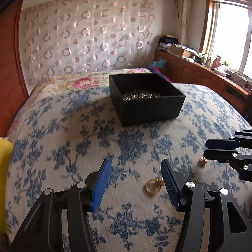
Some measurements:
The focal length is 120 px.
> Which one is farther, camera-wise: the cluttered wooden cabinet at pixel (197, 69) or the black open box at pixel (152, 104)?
the cluttered wooden cabinet
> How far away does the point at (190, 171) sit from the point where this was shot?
6.0 in
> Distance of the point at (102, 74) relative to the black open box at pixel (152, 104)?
47.2 in
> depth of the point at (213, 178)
5.5 in
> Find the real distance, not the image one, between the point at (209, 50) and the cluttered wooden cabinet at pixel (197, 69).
28.6 in
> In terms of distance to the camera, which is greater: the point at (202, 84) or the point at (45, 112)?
the point at (202, 84)
